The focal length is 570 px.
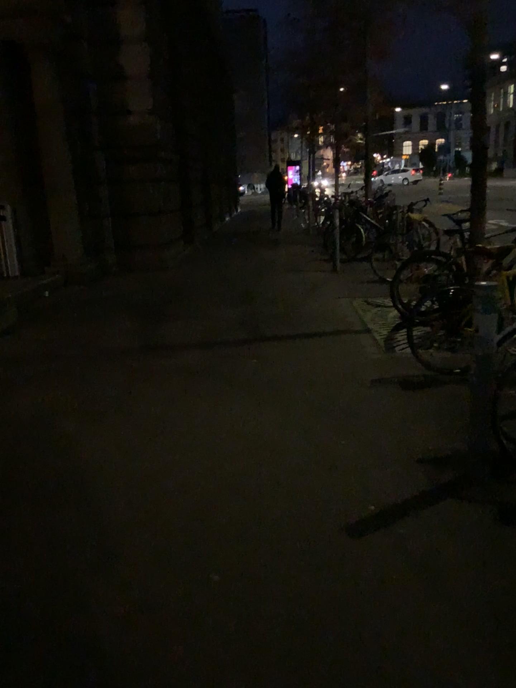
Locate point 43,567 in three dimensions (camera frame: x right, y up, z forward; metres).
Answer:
(-0.82, -0.89, 2.19)

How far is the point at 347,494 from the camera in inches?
104

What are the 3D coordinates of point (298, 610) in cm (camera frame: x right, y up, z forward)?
(14, -93, 194)

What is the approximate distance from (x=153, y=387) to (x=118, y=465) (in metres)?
1.11

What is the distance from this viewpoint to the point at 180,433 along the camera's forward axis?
130 inches

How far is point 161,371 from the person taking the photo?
4.34 m

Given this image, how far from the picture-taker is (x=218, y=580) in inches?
82.4

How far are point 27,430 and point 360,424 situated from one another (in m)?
1.99

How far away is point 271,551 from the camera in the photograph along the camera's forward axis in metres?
2.26

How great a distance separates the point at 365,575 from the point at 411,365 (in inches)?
100

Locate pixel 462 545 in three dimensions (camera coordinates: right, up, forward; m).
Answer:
(0.81, -0.83, 2.26)

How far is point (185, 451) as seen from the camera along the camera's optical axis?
3080 millimetres

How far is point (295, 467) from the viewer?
9.50 ft

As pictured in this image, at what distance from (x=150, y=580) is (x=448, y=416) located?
7.04 feet

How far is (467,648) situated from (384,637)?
0.83 feet

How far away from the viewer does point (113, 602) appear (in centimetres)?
200

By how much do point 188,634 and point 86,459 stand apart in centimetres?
139

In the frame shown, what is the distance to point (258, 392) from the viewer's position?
12.8ft
